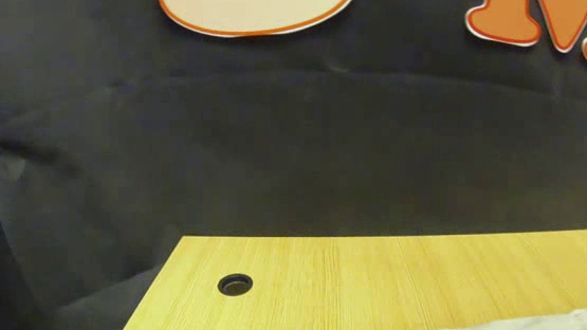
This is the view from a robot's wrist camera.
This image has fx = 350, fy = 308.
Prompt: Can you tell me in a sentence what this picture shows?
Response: A light wood-grain surface with a round dark fitting sits in front of a wrinkled black backdrop, with cream and orange cut-out shapes partly visible along the top and something white at the bottom right.

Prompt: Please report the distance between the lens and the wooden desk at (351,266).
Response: 51.3 centimetres

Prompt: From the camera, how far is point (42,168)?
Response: 44.7 centimetres

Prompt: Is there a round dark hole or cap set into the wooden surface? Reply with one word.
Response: Yes

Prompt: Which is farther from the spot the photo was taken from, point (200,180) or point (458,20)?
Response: point (200,180)

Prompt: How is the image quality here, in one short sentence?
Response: The picture is a bit soft and grainy, but the main shapes are easy to make out.

